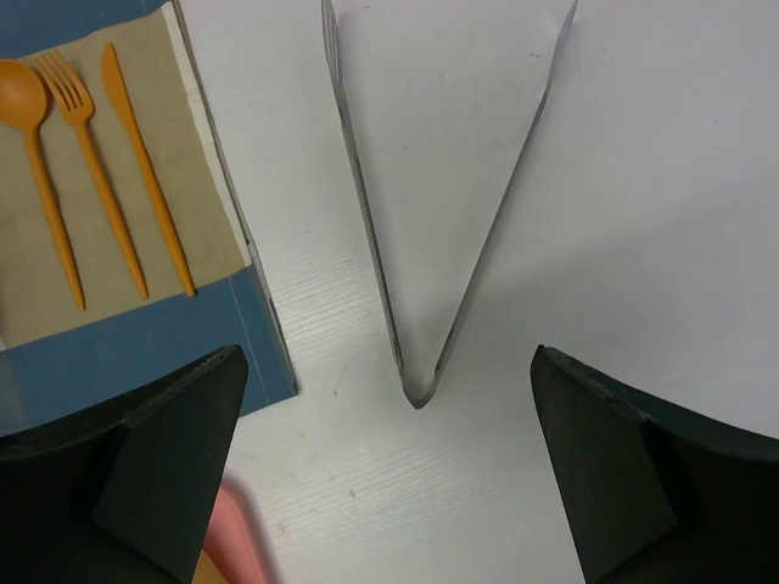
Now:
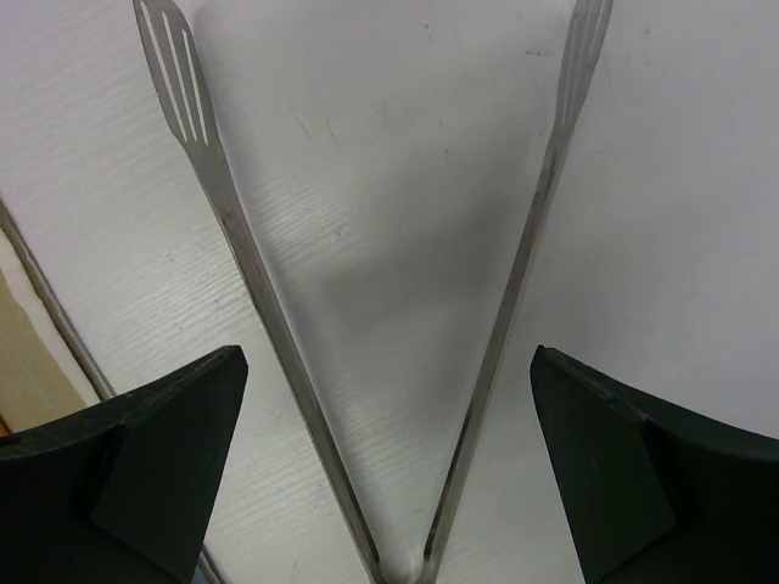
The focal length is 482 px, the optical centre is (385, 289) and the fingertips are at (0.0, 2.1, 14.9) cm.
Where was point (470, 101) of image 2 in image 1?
[493, 78]
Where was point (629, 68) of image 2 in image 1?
[593, 69]
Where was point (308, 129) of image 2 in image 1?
[395, 85]
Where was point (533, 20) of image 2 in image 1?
[536, 37]
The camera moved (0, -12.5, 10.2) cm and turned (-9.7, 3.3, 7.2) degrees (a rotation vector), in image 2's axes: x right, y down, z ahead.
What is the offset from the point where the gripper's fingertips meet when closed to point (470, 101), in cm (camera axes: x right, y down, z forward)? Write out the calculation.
Match in image 1: (493, 78)
Lens distortion: small
With the camera's turn undone = (493, 78) rotated by (9.7, -3.3, -7.2) degrees = (438, -37)
Disparity in y = -37 − 101 = -138 px
Pixels from centre = -37 − 289 = -326 px
Depth = (focal length × move down − pixels from centre × move ahead) / disparity = (482 × (-12.5) − (-326) × 10.2) / (-138) = (-6025 − (-3325.2)) / (-138) = -2699.8 / (-138) = 19.6 cm
Right of the camera = (x − centre x) × depth / focal length = (470 − 385) × 19.6 / 482 = 3.5 cm
Down from the camera = (y − centre y) × depth / focal length = (101 − 289) × 19.6 / 482 = -7.6 cm
From the fingertips = (right, down, depth) − fingertips = (3.5, -7.6, 19.6) − (0.0, 2.1, 14.9) = (3.5, -9.7, 4.7) cm
Between the fingers? no
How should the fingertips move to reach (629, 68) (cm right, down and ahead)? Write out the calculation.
Match in image 1: (593, 69)
Lens distortion: small
With the camera's turn undone = (593, 69) rotated by (9.7, -3.3, -7.2) degrees = (544, -58)
Disparity in y = -58 − 68 = -126 px
Pixels from centre = -58 − 289 = -347 px
Depth = (focal length × move down − pixels from centre × move ahead) / disparity = (482 × (-12.5) − (-347) × 10.2) / (-126) = (-6025 − (-3539.4)) / (-126) = -2485.6 / (-126) = 19.7 cm
Right of the camera ≈ 10.2 cm
Down from the camera ≈ -9.2 cm
From the fingertips = (right, down, depth) − fingertips = (10.2, -9.2, 19.7) − (0.0, 2.1, 14.9) = (10.2, -11.3, 4.8) cm
Between the fingers? no
